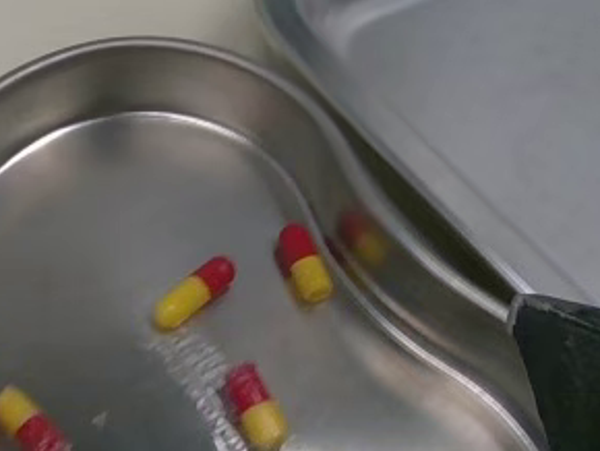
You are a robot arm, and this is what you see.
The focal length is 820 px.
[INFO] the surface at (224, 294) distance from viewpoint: 0.196m
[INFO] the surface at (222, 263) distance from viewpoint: 0.197m
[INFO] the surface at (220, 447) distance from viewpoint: 0.173m
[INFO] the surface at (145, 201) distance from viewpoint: 0.207m
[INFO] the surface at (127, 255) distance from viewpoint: 0.197m
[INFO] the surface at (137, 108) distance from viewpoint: 0.218m
